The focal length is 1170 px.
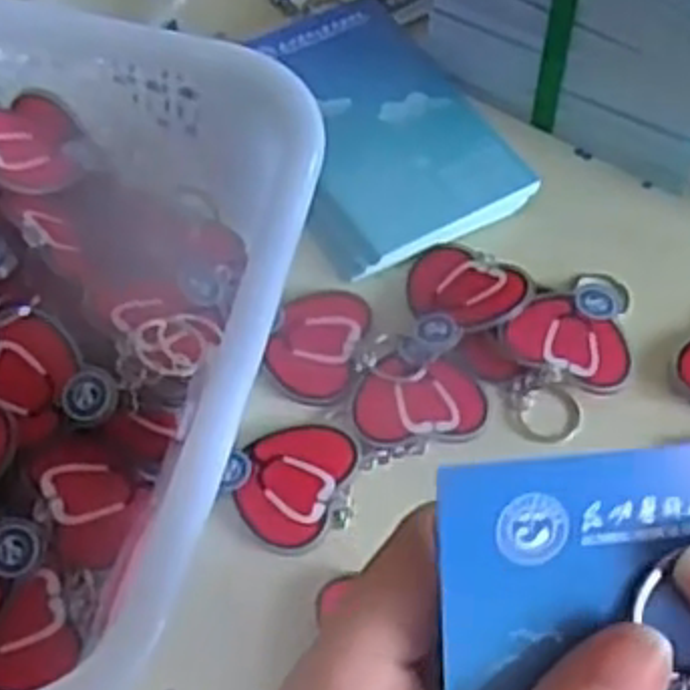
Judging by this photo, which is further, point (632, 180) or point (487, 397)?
point (632, 180)

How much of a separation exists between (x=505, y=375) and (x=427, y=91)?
0.487ft

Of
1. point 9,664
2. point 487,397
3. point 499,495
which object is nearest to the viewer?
point 499,495

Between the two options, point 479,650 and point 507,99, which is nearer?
point 479,650

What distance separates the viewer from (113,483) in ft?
1.32

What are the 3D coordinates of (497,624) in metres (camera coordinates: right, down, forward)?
(0.025, 0.047, 0.193)

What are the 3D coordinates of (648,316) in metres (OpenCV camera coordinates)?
(0.124, -0.012, 0.473)

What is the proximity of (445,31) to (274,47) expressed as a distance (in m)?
0.08

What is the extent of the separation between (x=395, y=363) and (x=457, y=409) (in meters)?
0.03

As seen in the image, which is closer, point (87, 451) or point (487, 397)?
point (87, 451)

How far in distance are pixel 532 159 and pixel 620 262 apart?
0.06 m

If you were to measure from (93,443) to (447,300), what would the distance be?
15.4 centimetres

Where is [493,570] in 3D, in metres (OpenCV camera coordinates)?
(0.025, 0.037, 0.192)

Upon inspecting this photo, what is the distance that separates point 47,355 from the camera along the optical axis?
1.340 feet

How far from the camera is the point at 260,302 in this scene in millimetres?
382

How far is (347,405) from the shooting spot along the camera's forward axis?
44.7cm

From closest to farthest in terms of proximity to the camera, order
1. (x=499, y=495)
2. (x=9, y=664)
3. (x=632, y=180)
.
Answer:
(x=499, y=495), (x=9, y=664), (x=632, y=180)

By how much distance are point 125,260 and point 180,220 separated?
33 millimetres

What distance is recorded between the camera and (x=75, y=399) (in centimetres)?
39.9

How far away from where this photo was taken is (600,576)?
0.633 ft

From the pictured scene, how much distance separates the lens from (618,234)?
1.642 ft

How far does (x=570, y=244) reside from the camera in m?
0.49

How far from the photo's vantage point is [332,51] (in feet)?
1.79
